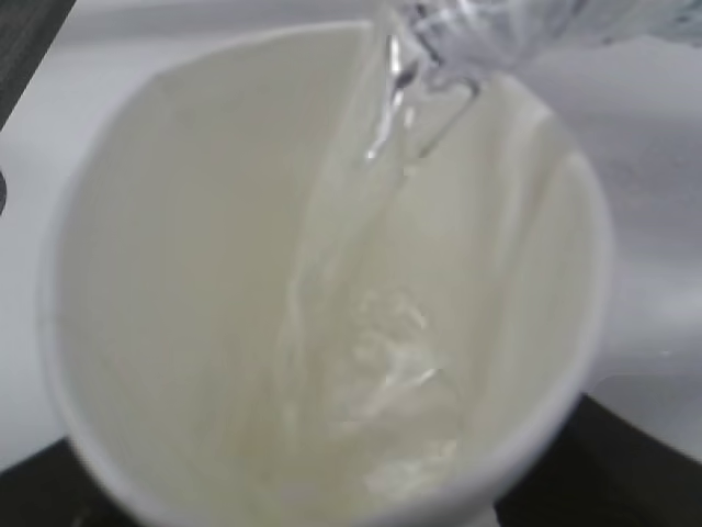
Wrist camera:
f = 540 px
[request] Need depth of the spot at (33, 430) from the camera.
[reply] 18.8 cm.
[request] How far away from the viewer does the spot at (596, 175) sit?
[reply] 24.6 cm.
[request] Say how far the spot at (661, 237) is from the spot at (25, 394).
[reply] 25.3 cm.
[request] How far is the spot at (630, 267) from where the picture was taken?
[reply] 21.3 cm.
